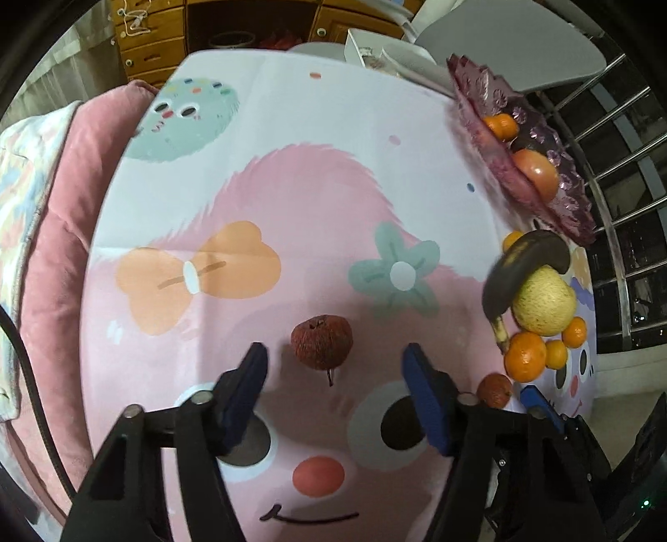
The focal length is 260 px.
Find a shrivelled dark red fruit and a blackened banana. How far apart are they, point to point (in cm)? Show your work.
Shrivelled dark red fruit: at (323, 339), depth ~ 12.8 cm
Blackened banana: at (536, 249), depth ~ 15.9 cm
Offset across the image ~ 17.9 cm
Depth offset = 15.9 - 12.8 = 3.1 cm
Straight-line distance = sqrt(offset across the image**2 + depth offset**2) = sqrt(17.9**2 + 3.1**2) = 18.2 cm
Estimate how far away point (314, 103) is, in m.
0.194
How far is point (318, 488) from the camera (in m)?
0.129
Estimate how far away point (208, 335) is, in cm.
13.5
